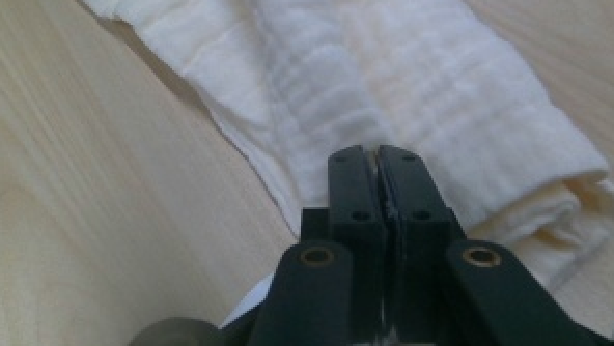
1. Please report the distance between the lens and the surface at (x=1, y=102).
about 15.5 cm
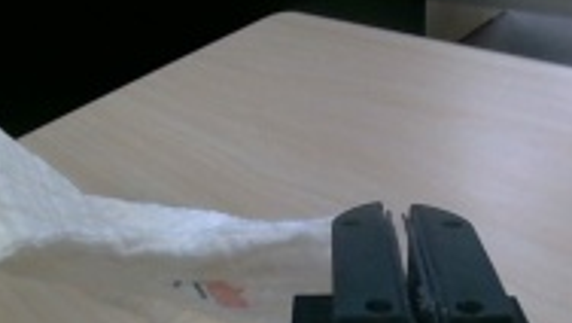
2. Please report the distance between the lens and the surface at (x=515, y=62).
about 53.8 cm
